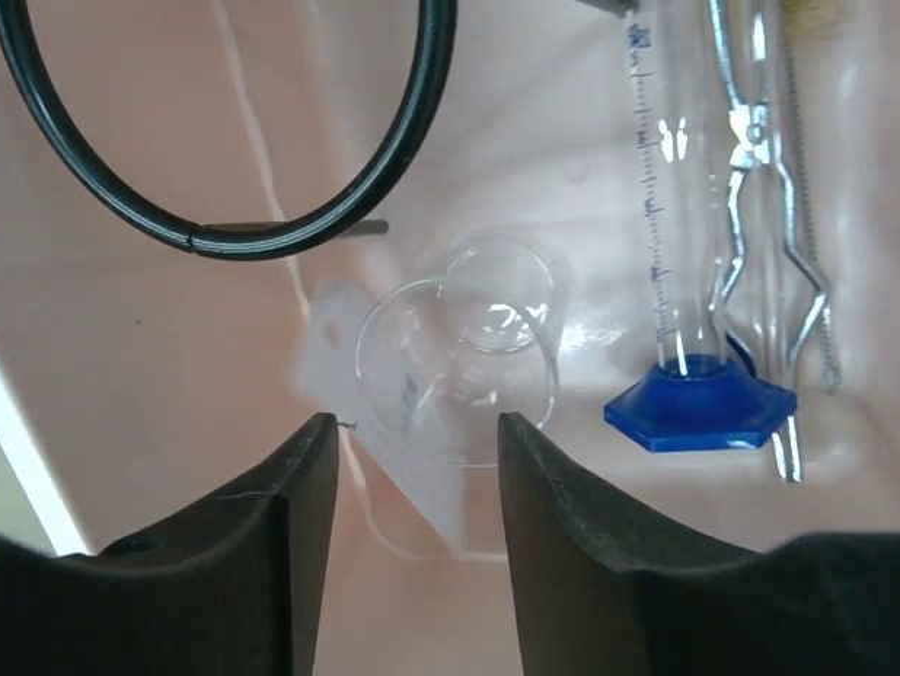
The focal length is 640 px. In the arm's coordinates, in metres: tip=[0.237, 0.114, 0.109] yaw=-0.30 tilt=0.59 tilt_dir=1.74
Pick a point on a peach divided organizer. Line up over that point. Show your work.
Peach divided organizer: at (152, 357)
Where the gripper would land: (494, 308)
Error right in the image ≈ -0.062 m
Error up in the image ≈ 0.014 m (as if seen from straight overhead; perspective puts the point's pixel below the landing spot)
Image right, in the arm's axes = (cos(yaw), sin(yaw)) = (cos(-0.30), sin(-0.30)) = (0.955, -0.296)
Image up, in the arm's axes = (-sin(yaw), cos(yaw)) = (0.296, 0.955)
Move = error right × image right + error up × image up = -0.062 × (0.955, -0.296) + 0.014 × (0.296, 0.955) = (-0.055, 0.032) m
Target = tip + move = (0.237, 0.114) + (-0.055, 0.032) = (0.182, 0.146) m
Distance to move = √((-0.055)² + 0.032²) = 0.064 m
Lined up already (within 0.02 m)? 0.064 ≥ 0.02, so no
